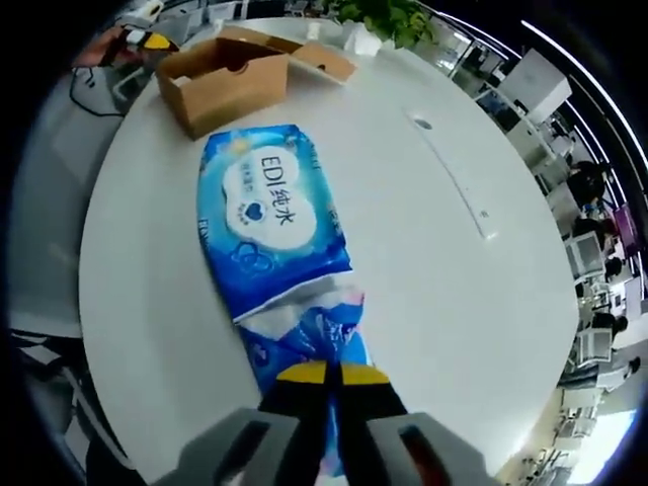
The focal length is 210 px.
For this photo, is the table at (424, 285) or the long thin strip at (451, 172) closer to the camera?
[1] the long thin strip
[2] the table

2

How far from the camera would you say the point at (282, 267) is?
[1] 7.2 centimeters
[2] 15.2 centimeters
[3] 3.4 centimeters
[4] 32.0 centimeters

2

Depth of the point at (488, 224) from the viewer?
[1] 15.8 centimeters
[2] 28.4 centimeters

2

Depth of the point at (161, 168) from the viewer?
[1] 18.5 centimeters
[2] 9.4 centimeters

1

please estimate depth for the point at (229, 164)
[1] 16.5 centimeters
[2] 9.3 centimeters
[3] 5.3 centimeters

1

